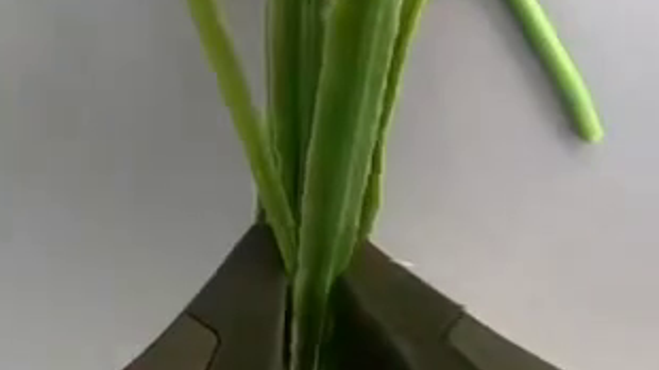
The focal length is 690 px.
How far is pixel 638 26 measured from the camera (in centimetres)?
14.3

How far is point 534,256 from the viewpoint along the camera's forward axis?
0.153 m

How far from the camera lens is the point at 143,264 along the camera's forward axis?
14.2 cm

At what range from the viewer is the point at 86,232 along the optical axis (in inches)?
5.47

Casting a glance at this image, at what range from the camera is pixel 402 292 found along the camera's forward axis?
8.3 cm

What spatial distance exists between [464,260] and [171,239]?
0.202 feet

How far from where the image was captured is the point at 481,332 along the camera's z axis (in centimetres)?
7.5

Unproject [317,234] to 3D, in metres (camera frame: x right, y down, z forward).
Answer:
(-0.002, 0.007, 0.096)

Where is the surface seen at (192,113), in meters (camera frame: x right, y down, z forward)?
(-0.027, -0.014, 0.135)

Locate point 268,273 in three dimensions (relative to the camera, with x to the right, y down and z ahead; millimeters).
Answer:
(-8, 11, 87)

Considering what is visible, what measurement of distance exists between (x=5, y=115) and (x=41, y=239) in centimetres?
2.6

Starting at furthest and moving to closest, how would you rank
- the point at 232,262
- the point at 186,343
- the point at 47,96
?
the point at 47,96, the point at 232,262, the point at 186,343

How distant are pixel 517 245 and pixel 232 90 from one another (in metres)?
0.070

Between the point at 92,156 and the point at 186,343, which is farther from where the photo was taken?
the point at 92,156

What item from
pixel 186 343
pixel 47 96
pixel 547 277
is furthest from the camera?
pixel 547 277

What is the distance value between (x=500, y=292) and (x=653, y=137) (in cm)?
4.5

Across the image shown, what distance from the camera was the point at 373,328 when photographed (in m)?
0.077

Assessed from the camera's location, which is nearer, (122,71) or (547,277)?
(122,71)

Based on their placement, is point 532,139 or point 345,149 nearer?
point 345,149

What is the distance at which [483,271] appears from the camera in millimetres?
152

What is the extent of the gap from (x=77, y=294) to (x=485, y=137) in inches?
3.56

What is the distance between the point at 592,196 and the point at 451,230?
3.0 cm

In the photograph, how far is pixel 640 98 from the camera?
0.147 metres
